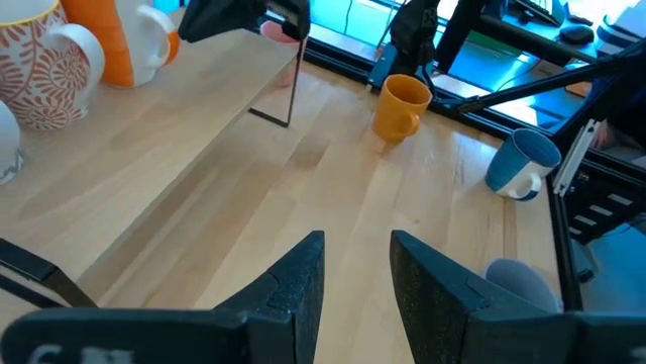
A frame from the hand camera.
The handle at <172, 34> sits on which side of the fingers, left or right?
Left
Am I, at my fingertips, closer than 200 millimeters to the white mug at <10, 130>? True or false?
False
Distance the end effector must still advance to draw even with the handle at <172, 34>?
0.26 meters
